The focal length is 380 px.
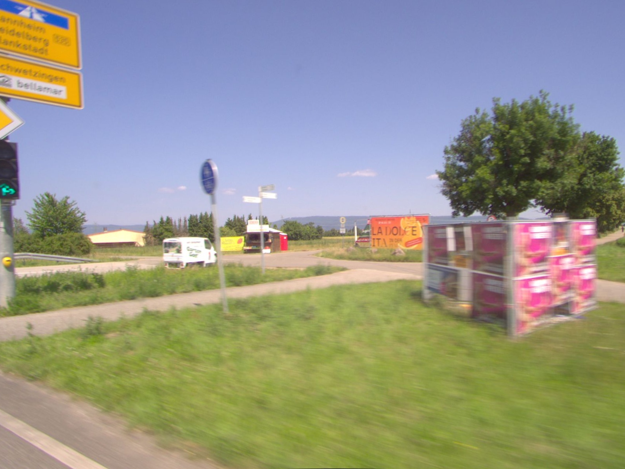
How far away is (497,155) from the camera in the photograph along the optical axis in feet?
89.0

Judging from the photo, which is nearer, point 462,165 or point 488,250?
point 488,250

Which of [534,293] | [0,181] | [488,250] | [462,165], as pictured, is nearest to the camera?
[534,293]

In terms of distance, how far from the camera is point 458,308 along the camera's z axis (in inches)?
313

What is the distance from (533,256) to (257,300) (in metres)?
5.59

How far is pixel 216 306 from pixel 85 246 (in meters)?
35.2

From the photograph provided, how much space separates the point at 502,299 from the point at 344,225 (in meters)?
28.9

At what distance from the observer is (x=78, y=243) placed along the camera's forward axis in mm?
37290

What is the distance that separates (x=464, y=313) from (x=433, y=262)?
187 centimetres

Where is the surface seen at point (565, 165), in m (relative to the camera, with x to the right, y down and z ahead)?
(18.40, -4.82, 26.93)

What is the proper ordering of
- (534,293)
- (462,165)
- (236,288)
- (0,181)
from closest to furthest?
1. (534,293)
2. (0,181)
3. (236,288)
4. (462,165)

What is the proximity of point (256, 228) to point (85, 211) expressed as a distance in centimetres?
1636

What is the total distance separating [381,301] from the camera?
28.7ft

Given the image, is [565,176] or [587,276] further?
[565,176]

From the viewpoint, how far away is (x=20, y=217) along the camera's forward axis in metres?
47.2

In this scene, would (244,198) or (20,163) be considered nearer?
(20,163)

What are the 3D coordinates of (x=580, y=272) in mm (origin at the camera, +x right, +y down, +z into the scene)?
(5251, 720, 7223)

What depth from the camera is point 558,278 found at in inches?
257

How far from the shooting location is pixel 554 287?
254 inches

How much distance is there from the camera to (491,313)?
6237 millimetres

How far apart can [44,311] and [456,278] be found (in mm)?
8699

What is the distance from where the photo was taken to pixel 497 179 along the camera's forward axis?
26887 mm

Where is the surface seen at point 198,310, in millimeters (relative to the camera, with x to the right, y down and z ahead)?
(-2191, 1414, 7491)
